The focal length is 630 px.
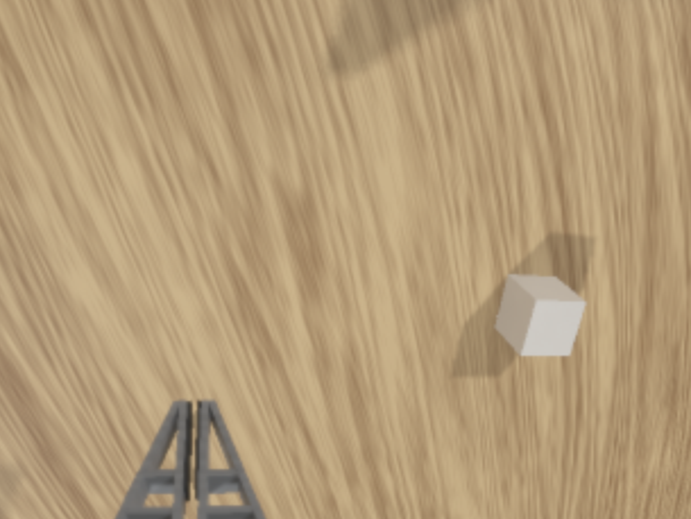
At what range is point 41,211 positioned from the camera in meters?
0.180

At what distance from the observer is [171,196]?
18.9cm

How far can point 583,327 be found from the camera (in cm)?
24.9

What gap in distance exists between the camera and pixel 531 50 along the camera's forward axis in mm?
200

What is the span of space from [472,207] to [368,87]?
0.184 ft

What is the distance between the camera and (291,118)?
190mm

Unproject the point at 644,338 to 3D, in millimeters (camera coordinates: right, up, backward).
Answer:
(136, -32, -261)

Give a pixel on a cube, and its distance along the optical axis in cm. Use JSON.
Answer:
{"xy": [540, 316], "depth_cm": 21.3}

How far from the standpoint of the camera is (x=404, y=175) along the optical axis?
0.676 feet

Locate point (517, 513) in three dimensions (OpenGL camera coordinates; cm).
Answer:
(8.9, -12.2, -28.5)

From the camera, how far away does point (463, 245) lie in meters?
0.221

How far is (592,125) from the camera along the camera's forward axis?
21.6 cm
